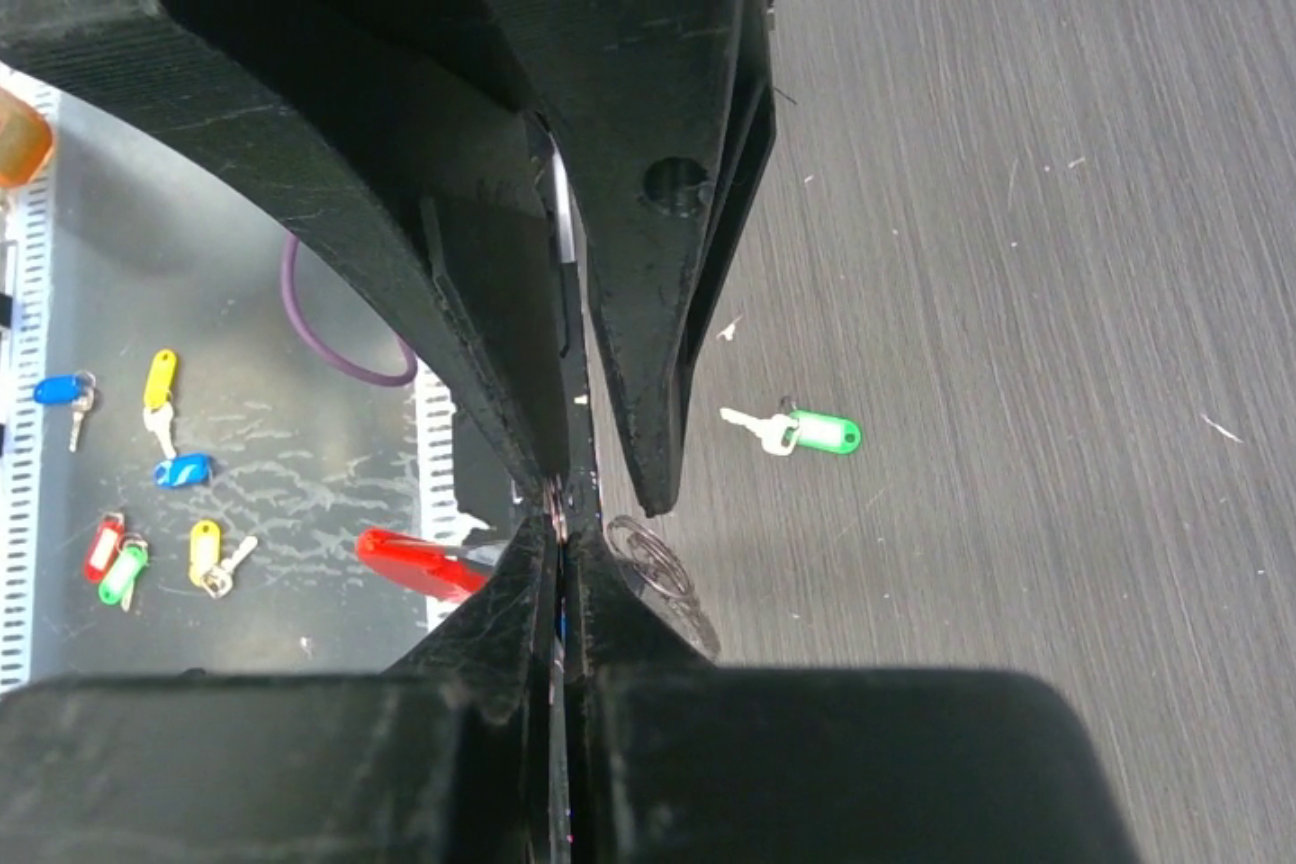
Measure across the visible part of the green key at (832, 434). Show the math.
Physical size ≈ 3.8 cm
Endpoints: (800, 428), (860, 440)
Size in the image = √((860 − 800)² + (440 − 428)²) = 61 px
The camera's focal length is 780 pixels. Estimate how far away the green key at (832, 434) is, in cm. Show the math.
Distance from the camera = focal length × physical size / size in the image = 780 × 3.8 / 61 = 48.6 cm
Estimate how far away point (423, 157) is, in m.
0.109
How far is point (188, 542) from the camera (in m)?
0.588
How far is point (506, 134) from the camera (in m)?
0.138
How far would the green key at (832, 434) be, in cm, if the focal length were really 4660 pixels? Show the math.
Distance from the camera = focal length × physical size / size in the image = 4660 × 3.8 / 61 = 290.3 cm
